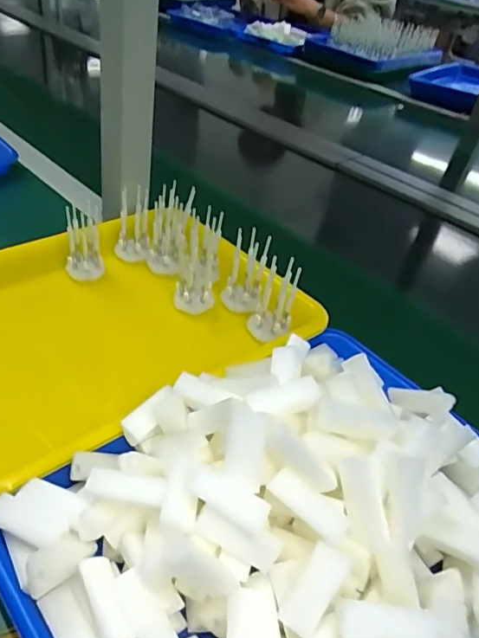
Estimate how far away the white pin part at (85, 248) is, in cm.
51.1
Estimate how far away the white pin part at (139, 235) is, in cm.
53.3
